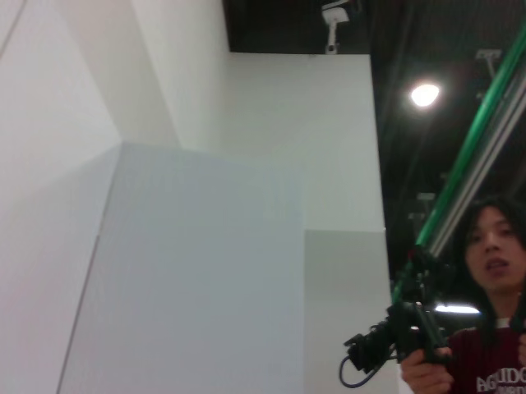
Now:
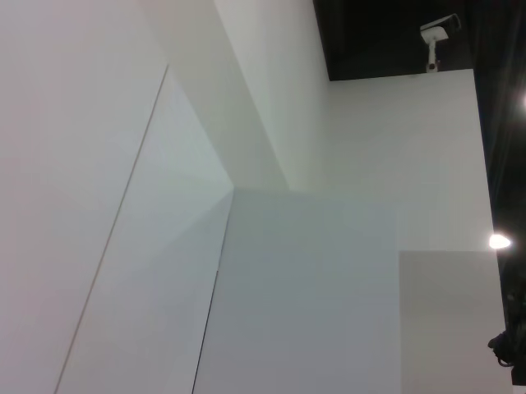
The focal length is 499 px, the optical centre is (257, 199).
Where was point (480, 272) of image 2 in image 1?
[369, 252]
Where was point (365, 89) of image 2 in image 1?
[266, 64]
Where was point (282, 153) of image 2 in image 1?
[178, 116]
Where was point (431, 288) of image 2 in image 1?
[323, 267]
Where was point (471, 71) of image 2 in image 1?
[368, 56]
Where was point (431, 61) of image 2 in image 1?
[330, 43]
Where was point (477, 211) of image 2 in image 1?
[369, 192]
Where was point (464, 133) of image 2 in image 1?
[359, 116]
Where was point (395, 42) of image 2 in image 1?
[298, 19]
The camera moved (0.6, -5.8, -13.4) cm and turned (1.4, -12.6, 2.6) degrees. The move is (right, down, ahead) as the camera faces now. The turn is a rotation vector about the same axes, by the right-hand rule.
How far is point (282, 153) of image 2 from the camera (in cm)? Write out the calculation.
Match in image 1: (178, 116)
Lens distortion: small
Corrected for the turn = (178, 116) rotated by (-1.4, 12.6, -2.6) degrees = (285, 131)
Shift in y = 131 - 153 = -22 px
Pixels from centre = 131 - 199 = -68 px
Depth = (focal length * move down - pixels from centre * move ahead) / shift = (499 * (-5.8) - (-68) * (-13.4)) / (-22) = (-2894.2 - 911.2) / (-22) = -3805.4 / (-22) = 173.0 cm
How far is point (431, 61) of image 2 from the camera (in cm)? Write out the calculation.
Match in image 1: (330, 43)
Lens distortion: small
Corrected for the turn = (330, 43) rotated by (-1.4, 12.6, -2.6) degrees = (439, 42)
Shift in y = 42 - 61 = -19 px
Pixels from centre = 42 - 199 = -157 px
Depth = (focal length * move down - pixels from centre * move ahead) / shift = (499 * (-5.8) - (-157) * (-13.4)) / (-19) = (-2894.2 - 2103.8) / (-19) = -4998 / (-19) = 263.1 cm
